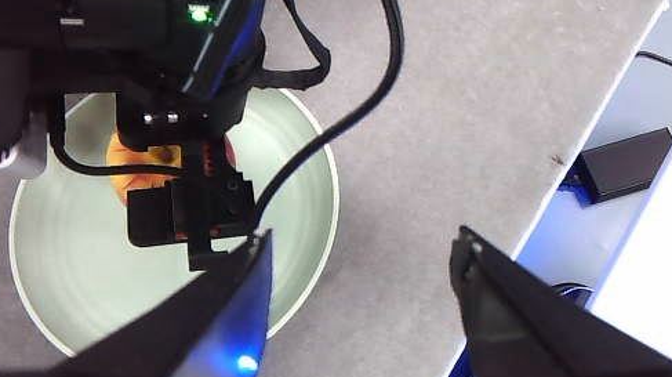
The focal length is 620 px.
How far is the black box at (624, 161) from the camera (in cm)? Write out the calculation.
Actual size ~ 10.0 cm
Edge pixels: (619, 141), (633, 192)
Size in the image = sqrt((633 - 619)**2 + (192 - 141)**2) = 53 px
Depth = focal length * actual size / size in the image = 620 * 10.0 / 53 = 117.0 cm
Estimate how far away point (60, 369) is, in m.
0.075
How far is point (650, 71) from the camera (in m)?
1.311
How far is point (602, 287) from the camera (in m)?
0.370
